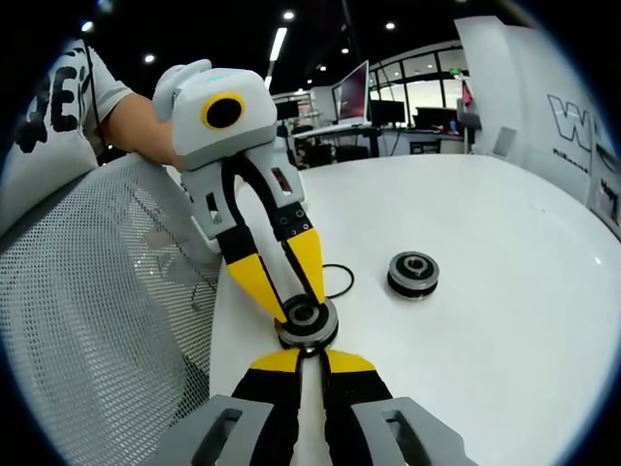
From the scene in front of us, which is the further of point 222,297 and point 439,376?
point 222,297

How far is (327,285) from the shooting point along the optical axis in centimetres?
17.1

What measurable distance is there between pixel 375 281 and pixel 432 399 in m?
0.107

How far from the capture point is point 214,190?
12.7 cm

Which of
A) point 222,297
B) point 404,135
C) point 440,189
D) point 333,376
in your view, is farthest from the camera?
point 404,135

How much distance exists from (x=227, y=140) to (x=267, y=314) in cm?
13.2

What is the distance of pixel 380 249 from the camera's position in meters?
0.201

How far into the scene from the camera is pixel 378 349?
116 mm

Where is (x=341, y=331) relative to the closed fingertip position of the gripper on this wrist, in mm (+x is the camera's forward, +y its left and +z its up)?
(7, -16, 4)

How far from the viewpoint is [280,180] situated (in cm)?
14.0

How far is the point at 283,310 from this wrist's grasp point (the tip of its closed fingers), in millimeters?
32

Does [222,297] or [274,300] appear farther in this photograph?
[222,297]

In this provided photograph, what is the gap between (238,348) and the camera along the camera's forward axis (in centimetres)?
13.2

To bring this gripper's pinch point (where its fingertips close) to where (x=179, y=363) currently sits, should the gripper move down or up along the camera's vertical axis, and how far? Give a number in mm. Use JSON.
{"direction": "down", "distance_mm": 52}

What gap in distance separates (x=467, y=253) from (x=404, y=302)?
4.01 inches

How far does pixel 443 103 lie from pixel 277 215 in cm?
369.0

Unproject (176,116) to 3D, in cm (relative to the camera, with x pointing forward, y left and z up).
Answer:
(8.3, 8.1, 7.7)

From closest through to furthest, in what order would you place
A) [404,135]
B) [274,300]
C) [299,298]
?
1. [274,300]
2. [299,298]
3. [404,135]

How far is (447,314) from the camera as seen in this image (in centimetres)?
12.3

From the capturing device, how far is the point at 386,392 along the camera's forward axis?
0.196 feet

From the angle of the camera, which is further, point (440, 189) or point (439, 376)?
point (440, 189)

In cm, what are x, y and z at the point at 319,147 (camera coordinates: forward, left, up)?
(242.8, -9.3, 129.7)

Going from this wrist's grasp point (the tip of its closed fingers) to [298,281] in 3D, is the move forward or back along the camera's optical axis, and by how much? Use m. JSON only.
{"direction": "forward", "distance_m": 0.057}

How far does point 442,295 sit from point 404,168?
0.409 metres

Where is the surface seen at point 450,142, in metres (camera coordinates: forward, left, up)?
(1.597, -1.461, 1.115)

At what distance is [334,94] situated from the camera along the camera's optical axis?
3480mm

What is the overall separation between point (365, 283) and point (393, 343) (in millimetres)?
59
